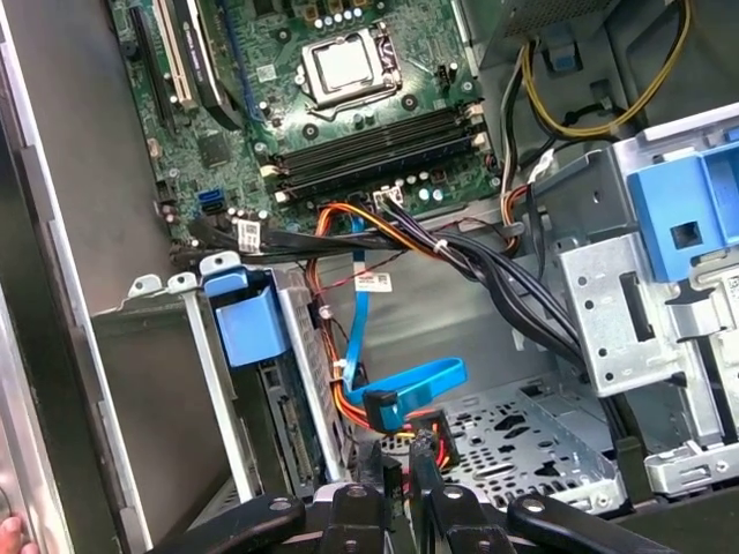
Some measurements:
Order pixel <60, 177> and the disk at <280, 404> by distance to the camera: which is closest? the disk at <280, 404>
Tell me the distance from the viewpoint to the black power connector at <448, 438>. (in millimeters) 197 mm
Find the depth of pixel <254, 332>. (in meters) 0.194 m
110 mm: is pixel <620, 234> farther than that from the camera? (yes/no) yes
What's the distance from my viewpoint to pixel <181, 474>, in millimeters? 261 mm
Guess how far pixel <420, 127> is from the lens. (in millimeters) 325 mm
